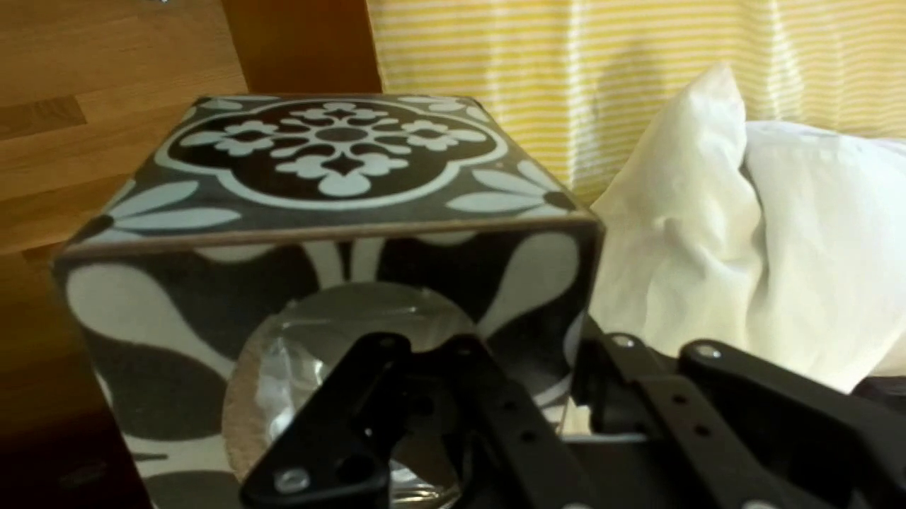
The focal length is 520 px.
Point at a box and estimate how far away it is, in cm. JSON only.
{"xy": [300, 195], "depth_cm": 12.5}
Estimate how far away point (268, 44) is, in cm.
24.4
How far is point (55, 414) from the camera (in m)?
1.306
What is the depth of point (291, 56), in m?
0.248
